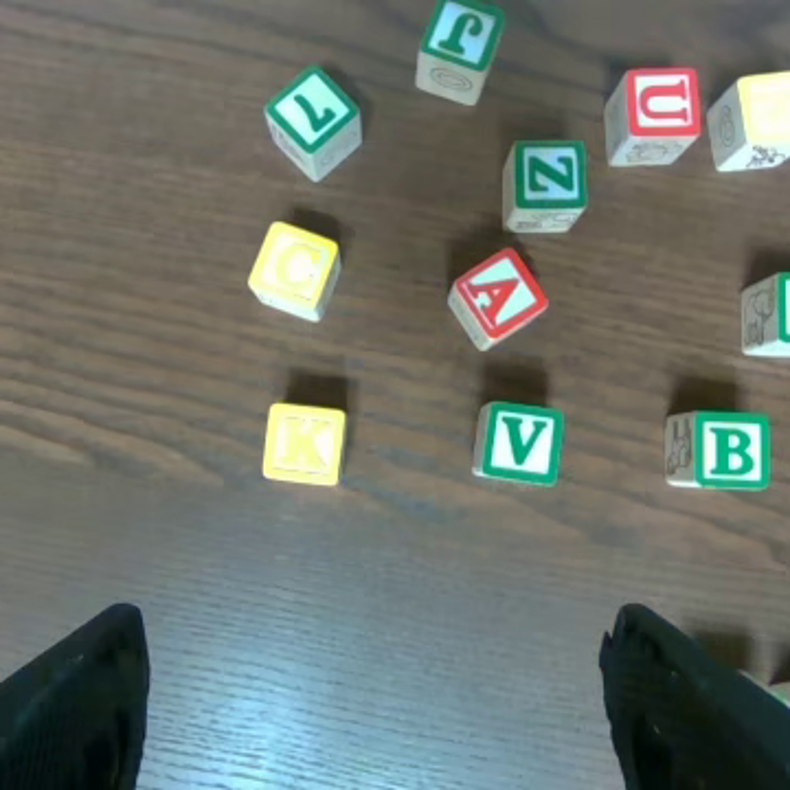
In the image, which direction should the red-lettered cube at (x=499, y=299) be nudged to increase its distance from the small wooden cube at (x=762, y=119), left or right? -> Left
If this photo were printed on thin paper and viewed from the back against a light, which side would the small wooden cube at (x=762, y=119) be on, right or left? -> Left
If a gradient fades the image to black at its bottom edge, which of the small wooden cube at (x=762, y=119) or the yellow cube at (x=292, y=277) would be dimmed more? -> The yellow cube
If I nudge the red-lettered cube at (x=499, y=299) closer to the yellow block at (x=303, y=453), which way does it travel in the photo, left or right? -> Left
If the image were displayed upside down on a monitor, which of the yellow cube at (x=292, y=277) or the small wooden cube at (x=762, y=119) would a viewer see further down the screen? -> The small wooden cube
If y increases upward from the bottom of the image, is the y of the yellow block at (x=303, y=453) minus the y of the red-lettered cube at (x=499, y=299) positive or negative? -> Negative
